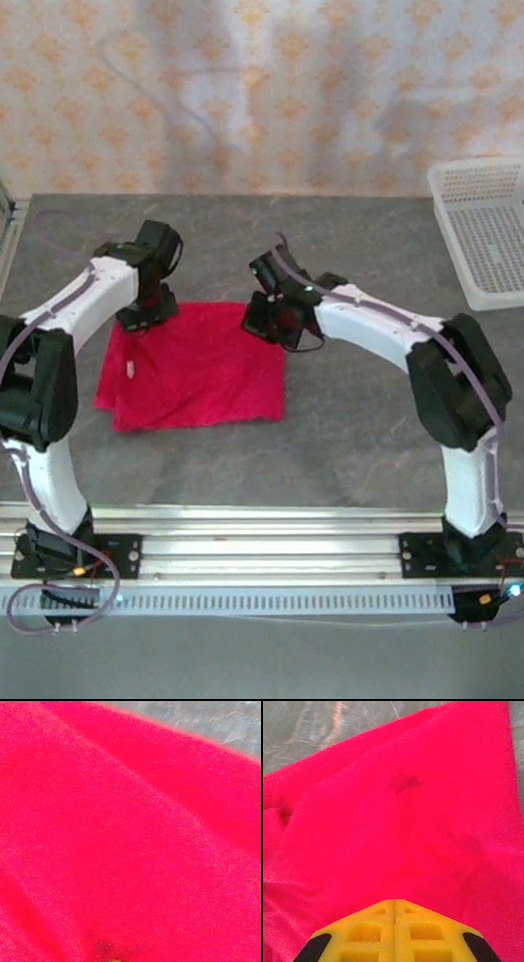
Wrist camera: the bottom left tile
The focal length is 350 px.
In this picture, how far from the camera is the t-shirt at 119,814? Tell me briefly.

The distance between the lens and the t-shirt at 119,814 is 14.1 cm.

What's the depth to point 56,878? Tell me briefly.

Point 56,878 has a depth from the camera of 13.7 cm.

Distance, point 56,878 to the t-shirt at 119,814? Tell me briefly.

The estimated distance from the t-shirt at 119,814 to point 56,878 is 3.6 cm.

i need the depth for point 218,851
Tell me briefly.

The z-distance from the camera to point 218,851 is 14.5 cm.

